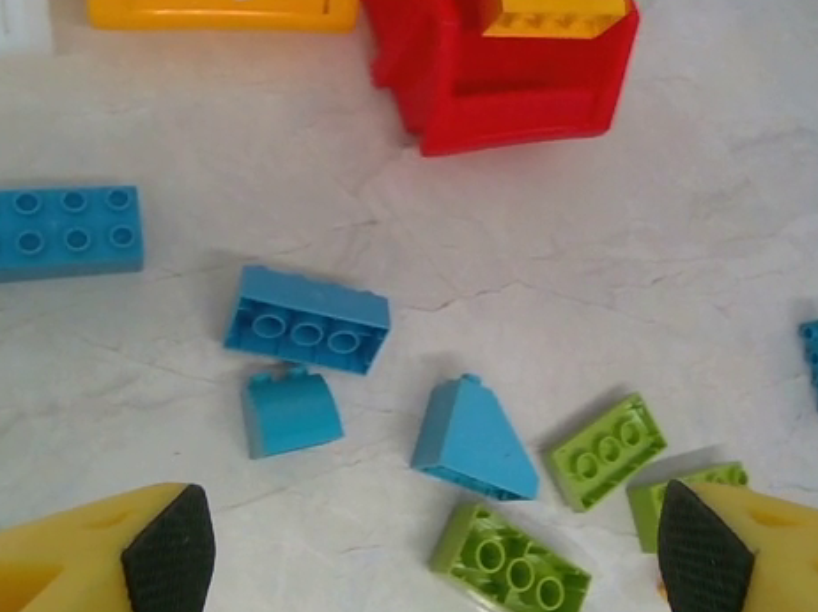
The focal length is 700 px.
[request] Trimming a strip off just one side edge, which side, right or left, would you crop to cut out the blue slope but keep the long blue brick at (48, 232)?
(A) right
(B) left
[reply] (A) right
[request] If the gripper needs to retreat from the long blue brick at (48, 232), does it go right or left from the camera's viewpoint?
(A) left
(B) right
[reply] (B) right
